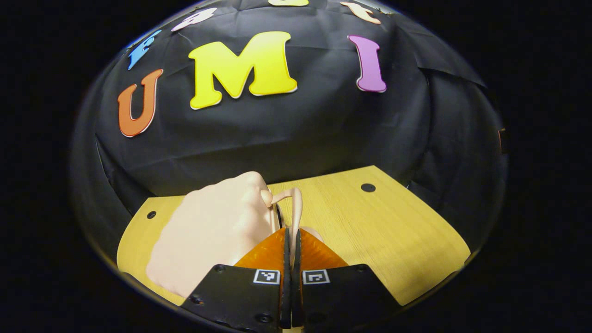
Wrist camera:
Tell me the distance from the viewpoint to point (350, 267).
2.5 in
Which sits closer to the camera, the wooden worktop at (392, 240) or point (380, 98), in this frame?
the wooden worktop at (392, 240)
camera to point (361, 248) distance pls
10.1 in
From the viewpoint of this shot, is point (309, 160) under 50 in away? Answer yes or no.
yes
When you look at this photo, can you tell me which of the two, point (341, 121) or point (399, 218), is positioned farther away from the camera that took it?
point (341, 121)
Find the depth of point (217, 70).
11.9 in
